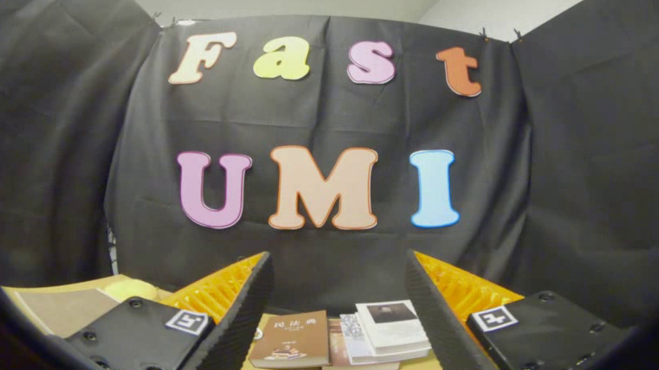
depth at the brown paperback book at column 293, row 339: 51.3 cm.
straight-line distance the spot at pixel column 363, row 277 to the brown paperback book at column 293, row 339: 40.8 cm.
the spot at pixel column 271, row 132 distance from lens: 93.8 cm.
the spot at pixel column 136, row 68–the spot at pixel column 479, row 72 distance: 167.2 cm.
the spot at pixel column 216, row 252 distance from lens: 88.6 cm.
distance from camera to the spot at pixel column 363, row 277: 86.4 cm.
the spot at pixel column 321, row 252 distance from the spot at pixel column 216, row 252: 38.4 cm.
the spot at pixel column 136, row 68 camera distance: 93.7 cm.
